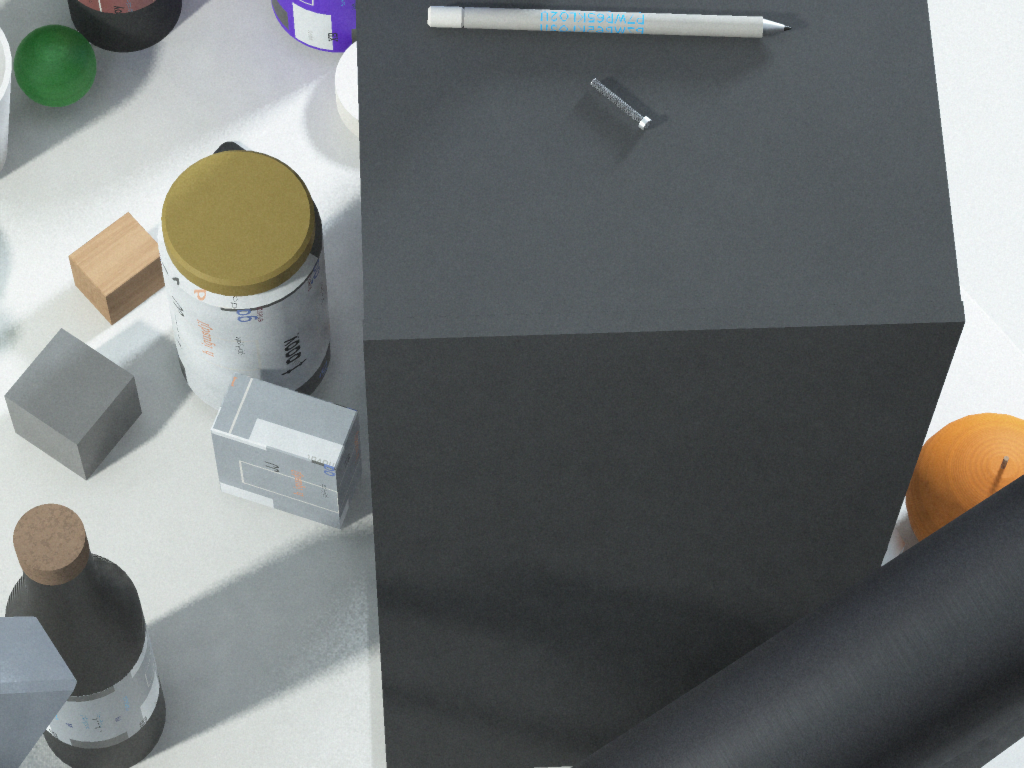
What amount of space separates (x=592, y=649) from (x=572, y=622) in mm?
36

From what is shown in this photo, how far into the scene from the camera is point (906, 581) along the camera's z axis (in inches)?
38.37

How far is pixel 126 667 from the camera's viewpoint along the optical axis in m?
1.408

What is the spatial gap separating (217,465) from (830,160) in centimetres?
51.9

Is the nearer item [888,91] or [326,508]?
[888,91]

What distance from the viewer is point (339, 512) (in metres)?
1.550

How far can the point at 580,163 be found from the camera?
3.630 feet

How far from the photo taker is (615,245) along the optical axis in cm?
109.3

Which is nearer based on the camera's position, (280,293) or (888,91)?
(888,91)

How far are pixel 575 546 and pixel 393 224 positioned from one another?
0.699ft

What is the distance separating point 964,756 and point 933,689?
18.0 centimetres

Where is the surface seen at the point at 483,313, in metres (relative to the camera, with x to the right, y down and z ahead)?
(-0.010, -0.024, 1.082)

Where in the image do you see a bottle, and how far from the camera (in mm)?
(89,642), 1375 mm

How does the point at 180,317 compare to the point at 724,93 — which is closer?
the point at 724,93

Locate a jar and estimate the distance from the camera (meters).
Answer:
(245, 275), 1.458 meters

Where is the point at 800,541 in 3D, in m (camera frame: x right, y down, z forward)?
(0.115, 0.063, 1.264)

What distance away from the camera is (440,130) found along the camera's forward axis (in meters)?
1.111

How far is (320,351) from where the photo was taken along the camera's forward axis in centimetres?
156.7

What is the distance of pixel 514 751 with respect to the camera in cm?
149.6
